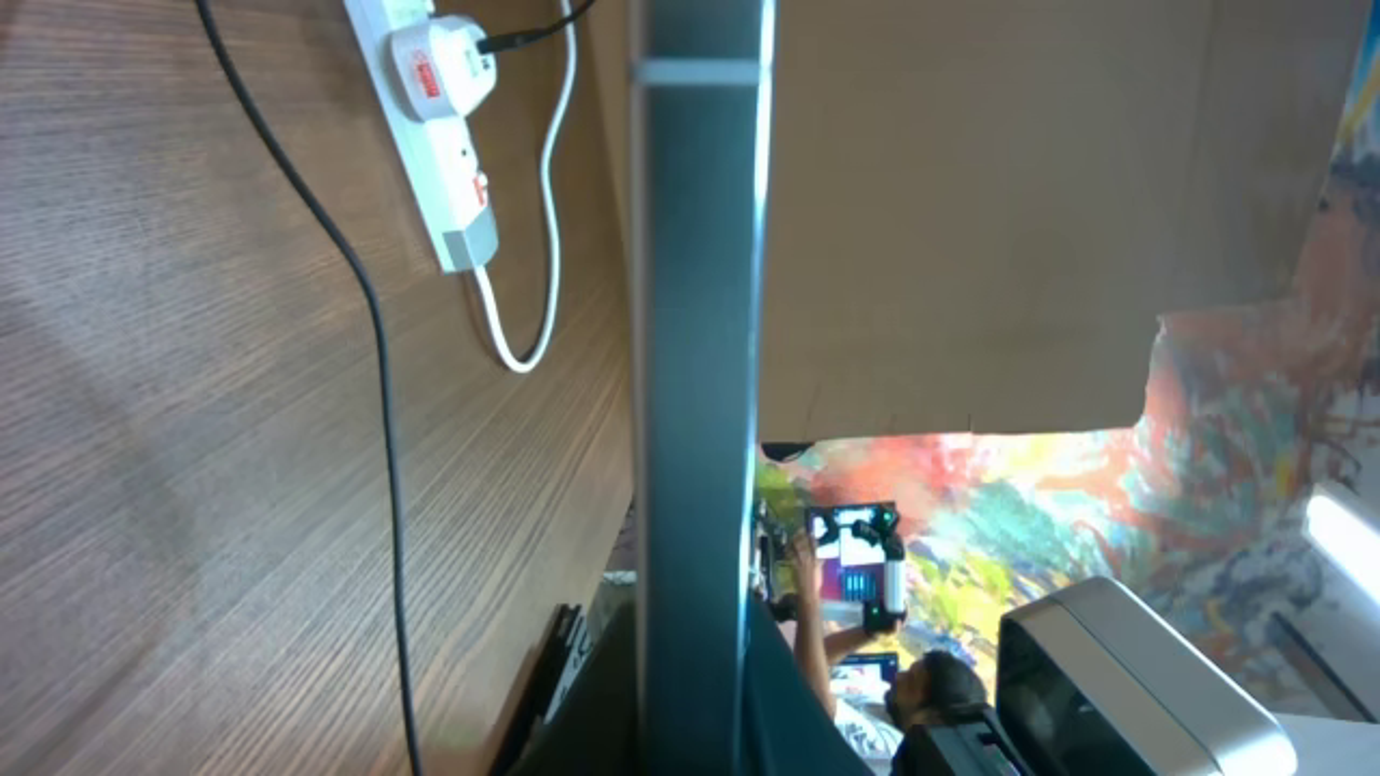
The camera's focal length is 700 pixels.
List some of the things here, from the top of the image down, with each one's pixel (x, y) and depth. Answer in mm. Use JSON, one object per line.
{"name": "white power strip", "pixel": [438, 156], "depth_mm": 423}
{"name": "brown cardboard box", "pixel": [986, 214], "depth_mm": 782}

